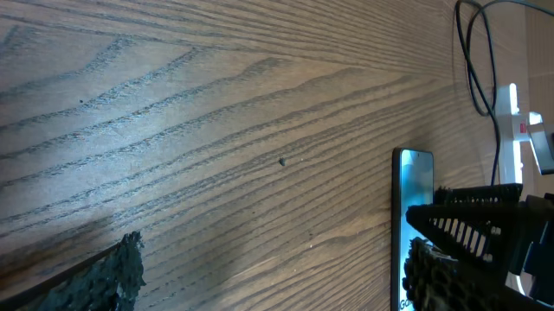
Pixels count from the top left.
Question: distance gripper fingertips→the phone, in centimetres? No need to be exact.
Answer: About 22 centimetres.

